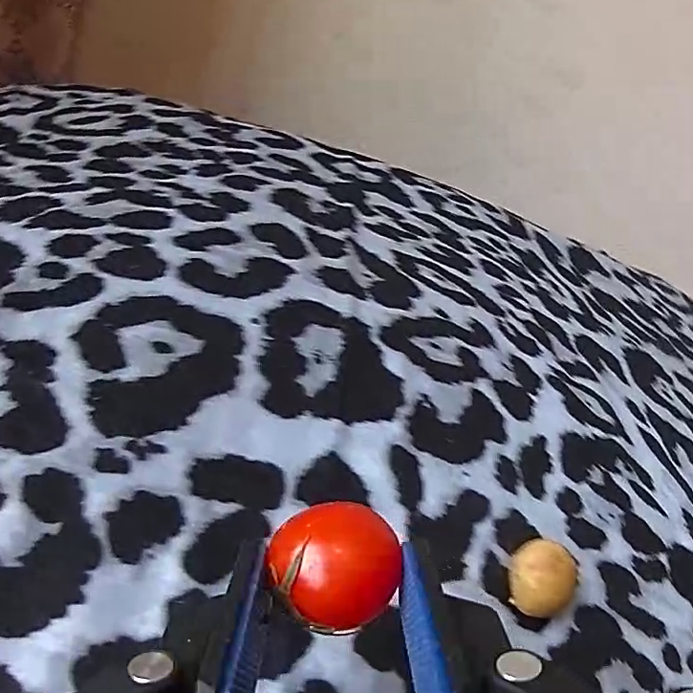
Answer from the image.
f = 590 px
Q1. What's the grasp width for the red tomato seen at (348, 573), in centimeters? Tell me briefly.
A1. 2.5 cm wide.

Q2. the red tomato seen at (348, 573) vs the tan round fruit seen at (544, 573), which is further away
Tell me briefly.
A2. the tan round fruit

